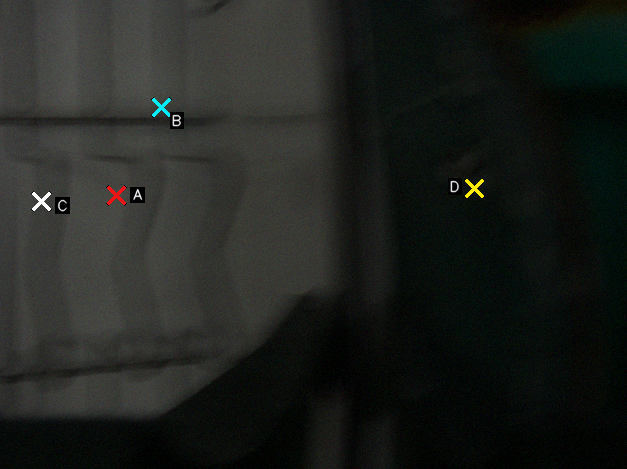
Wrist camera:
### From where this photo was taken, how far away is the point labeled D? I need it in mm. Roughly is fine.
193 millimeters

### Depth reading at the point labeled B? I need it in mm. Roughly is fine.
321 millimeters

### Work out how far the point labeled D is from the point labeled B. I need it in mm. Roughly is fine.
179 millimeters

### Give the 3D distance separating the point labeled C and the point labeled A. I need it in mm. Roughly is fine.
32 millimeters

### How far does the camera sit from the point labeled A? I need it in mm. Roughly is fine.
321 millimeters

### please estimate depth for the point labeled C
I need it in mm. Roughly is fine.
313 millimeters

